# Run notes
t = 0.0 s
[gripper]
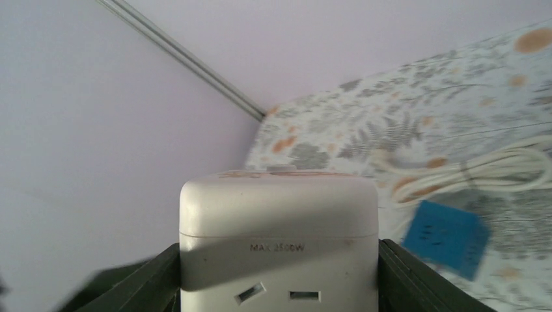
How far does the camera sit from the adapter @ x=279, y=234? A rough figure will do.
3 inches.
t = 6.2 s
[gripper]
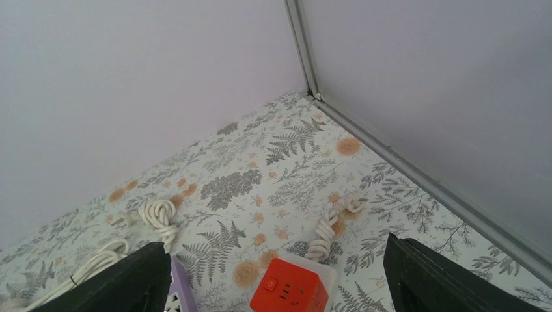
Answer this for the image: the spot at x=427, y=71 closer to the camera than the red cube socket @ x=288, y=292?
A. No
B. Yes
A.
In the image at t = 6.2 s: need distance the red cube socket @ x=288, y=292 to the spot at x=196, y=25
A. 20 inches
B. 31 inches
A.
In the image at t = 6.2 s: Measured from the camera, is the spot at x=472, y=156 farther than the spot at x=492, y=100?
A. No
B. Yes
B.
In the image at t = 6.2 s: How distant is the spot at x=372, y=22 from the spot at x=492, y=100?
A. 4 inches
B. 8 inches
B.
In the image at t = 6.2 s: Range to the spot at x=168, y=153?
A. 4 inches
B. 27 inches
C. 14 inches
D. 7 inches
B.
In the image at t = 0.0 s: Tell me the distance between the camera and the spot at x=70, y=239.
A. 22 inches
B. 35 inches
A.
